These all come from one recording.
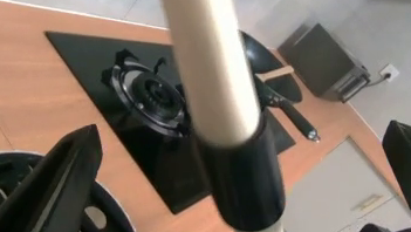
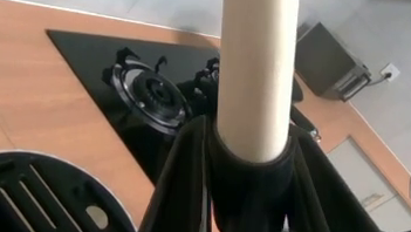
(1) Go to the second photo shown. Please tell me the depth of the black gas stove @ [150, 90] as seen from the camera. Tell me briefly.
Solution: The depth is 748 mm.
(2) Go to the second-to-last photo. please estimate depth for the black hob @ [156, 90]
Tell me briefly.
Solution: It's 760 mm away.
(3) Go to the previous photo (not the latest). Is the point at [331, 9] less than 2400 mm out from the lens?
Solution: Yes
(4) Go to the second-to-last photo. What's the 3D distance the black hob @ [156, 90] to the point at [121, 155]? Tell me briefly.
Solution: It's about 193 mm.
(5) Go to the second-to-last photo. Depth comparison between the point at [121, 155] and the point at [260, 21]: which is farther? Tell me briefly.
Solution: The point at [260, 21] is more distant.
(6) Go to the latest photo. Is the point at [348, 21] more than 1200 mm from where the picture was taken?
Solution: Yes
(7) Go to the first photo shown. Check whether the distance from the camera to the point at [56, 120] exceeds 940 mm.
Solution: No
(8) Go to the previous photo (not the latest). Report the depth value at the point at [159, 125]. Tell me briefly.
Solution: Around 713 mm.
